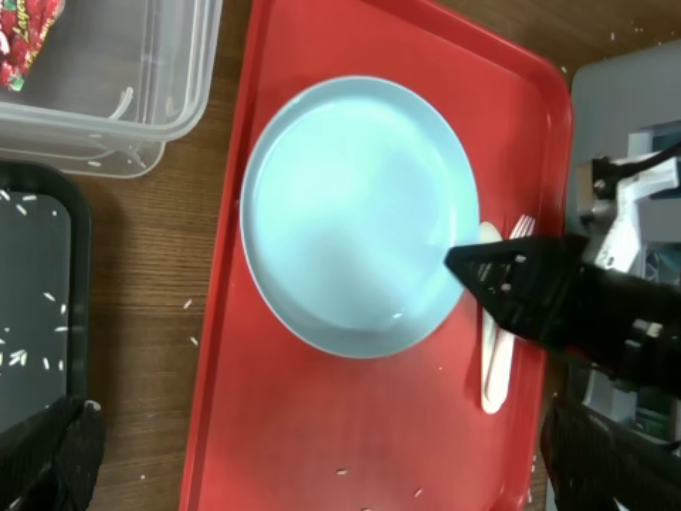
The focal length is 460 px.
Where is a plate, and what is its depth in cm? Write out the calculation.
Location: (361, 200)
Edges: (359, 77), (359, 356)
Size in pixels = 356 - 77 = 279 px
Physical size ~ 18.8 cm
Depth = focal length * physical size / size in pixels = 460 * 18.8 / 279 = 31.0 cm
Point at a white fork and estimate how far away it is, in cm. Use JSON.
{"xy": [500, 368], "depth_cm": 37.6}
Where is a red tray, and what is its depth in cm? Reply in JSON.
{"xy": [304, 413], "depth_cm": 30.9}
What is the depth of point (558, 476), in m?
0.09
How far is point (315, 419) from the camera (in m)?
0.31
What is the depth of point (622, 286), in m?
0.25
